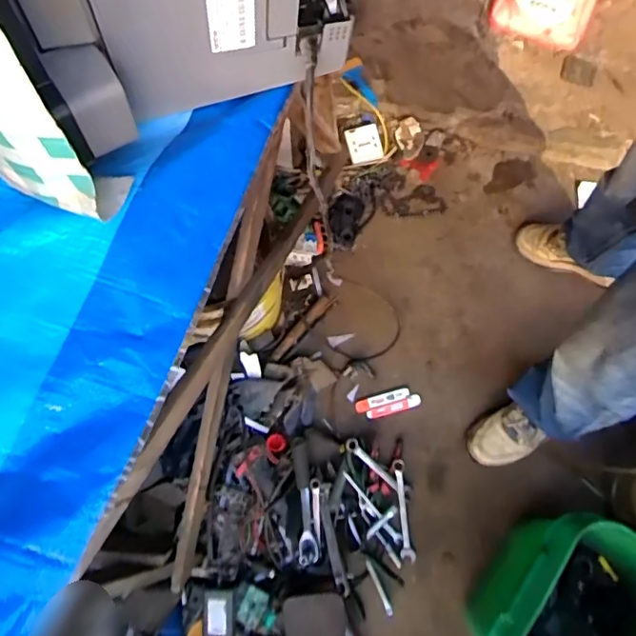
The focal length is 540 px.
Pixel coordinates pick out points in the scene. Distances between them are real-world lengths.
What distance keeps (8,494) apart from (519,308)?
109.9 centimetres

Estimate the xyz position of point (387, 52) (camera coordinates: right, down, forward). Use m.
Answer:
(0.175, -0.665, 1.346)

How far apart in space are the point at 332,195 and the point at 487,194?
378 millimetres

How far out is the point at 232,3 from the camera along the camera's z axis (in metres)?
0.339

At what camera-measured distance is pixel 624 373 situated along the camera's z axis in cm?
65.6

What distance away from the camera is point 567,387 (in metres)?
0.789

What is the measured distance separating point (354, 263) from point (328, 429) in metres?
0.396

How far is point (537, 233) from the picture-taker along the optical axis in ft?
3.955

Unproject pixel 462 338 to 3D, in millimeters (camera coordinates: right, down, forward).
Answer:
(340, 48, 1265)

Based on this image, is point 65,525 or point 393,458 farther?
point 393,458

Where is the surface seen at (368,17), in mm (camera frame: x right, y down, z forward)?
(132, -779, 1392)

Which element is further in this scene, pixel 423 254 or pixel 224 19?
pixel 423 254

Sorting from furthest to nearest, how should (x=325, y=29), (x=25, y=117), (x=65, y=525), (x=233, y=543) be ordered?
(x=233, y=543)
(x=325, y=29)
(x=65, y=525)
(x=25, y=117)

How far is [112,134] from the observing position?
0.366 meters

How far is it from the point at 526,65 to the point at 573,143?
0.242 m

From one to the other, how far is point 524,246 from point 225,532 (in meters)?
0.885

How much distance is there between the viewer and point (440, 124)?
4.354 feet

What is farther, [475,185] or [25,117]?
[475,185]

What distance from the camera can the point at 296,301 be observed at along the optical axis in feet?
3.922

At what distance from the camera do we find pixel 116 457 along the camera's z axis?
0.343 meters

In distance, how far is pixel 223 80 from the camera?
405mm

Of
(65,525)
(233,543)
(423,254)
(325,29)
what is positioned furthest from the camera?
(423,254)

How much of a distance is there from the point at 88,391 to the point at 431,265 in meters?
0.984
